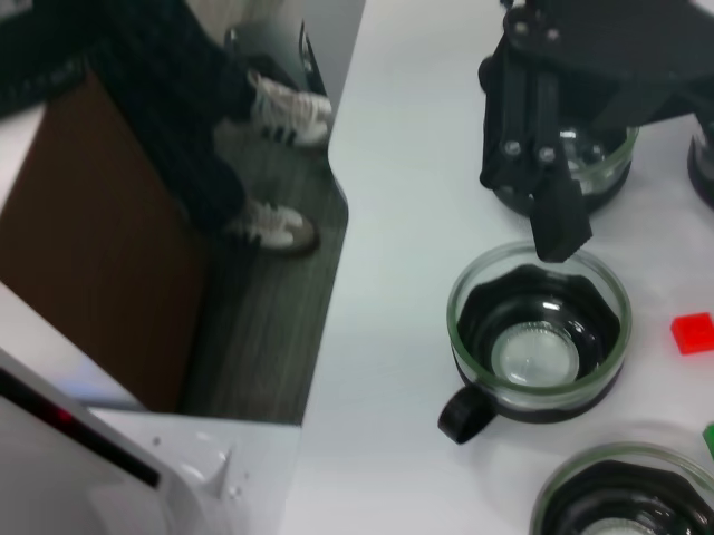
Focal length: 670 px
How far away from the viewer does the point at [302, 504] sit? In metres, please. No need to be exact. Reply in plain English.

0.31 m, roughly.

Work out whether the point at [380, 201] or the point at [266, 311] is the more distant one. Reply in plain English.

The more distant is the point at [266, 311].

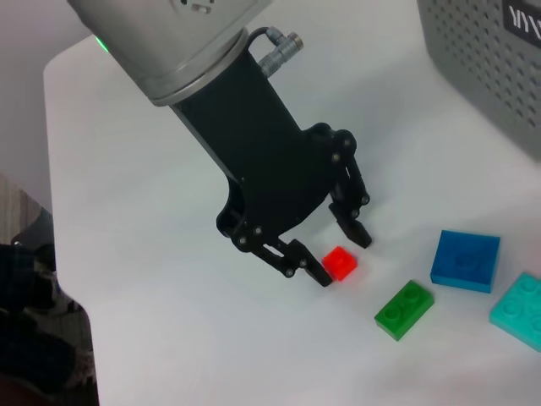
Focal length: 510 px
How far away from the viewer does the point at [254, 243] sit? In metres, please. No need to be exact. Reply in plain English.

0.27 m, roughly.

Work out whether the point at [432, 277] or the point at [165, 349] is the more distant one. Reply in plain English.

The more distant is the point at [165, 349].

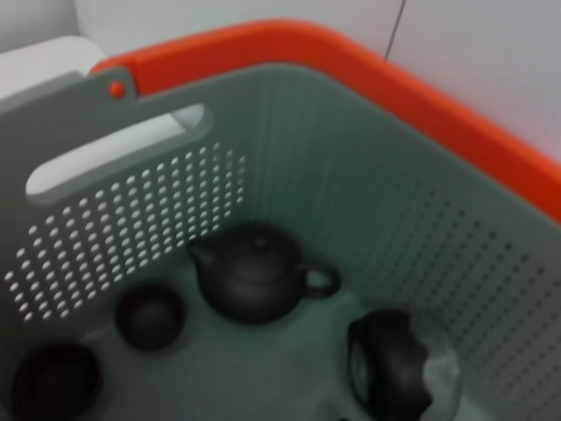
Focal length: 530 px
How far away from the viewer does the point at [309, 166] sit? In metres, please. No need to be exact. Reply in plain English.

0.36 m, roughly.

